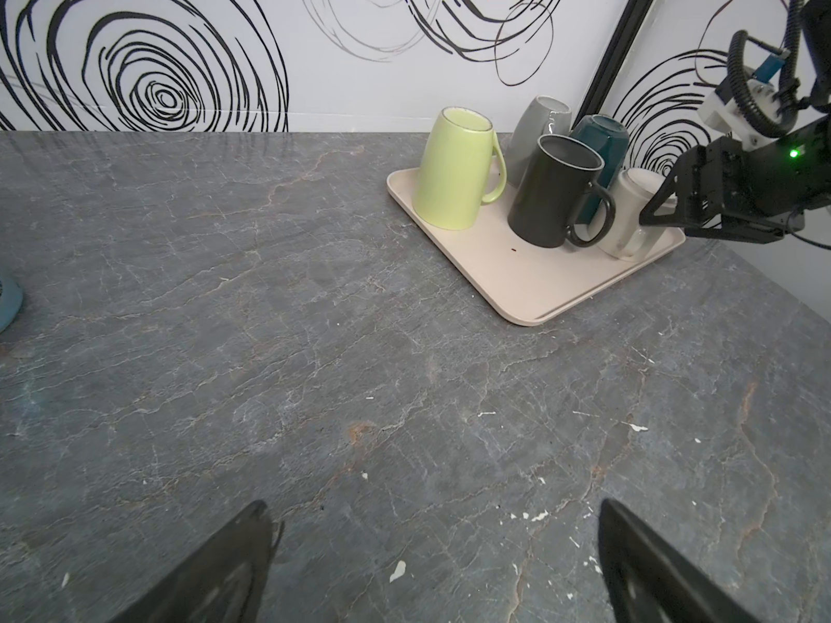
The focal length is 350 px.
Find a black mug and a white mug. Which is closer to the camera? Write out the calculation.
Black mug: at (566, 165), depth ≈ 37.0 cm
White mug: at (628, 241), depth ≈ 42.6 cm
Compare the depths: 37.0 < 42.6
Closer: black mug
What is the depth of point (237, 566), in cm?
7.8
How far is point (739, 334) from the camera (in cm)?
41.3
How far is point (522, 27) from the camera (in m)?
0.595
